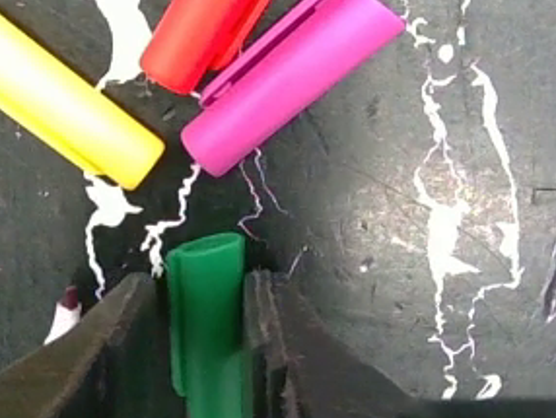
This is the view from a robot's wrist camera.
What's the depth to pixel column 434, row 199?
Around 147 mm
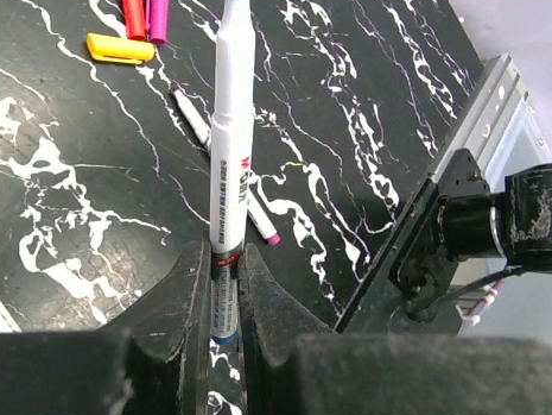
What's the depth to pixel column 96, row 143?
Around 270 mm
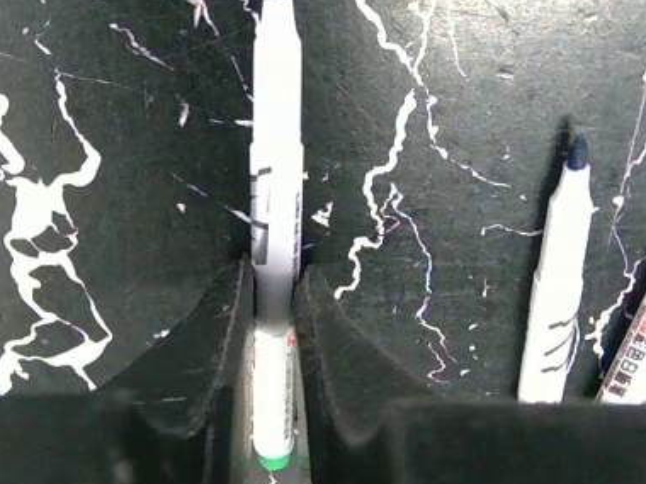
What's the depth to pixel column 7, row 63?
Around 115 mm
